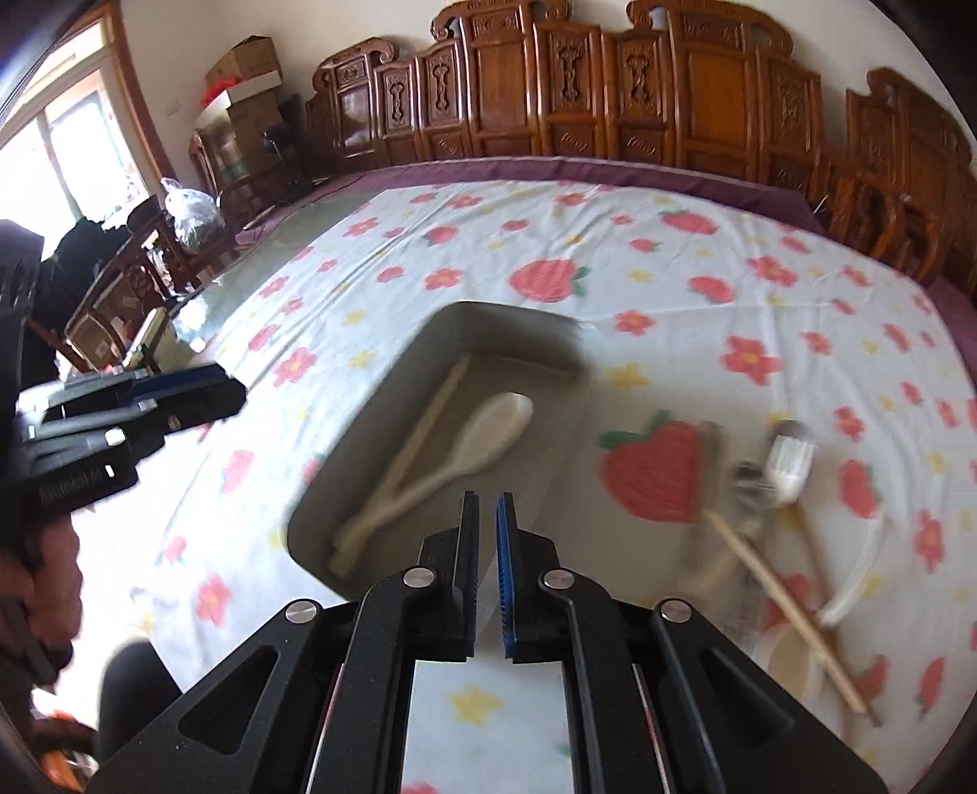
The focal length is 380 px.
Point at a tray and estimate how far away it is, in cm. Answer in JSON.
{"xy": [534, 354], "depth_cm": 27.9}
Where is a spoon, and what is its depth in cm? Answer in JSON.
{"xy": [500, 420], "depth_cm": 23.9}
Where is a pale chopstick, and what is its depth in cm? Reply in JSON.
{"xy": [740, 547], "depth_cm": 17.3}
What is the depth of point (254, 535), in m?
0.239
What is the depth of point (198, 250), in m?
1.215
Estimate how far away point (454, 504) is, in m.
0.230
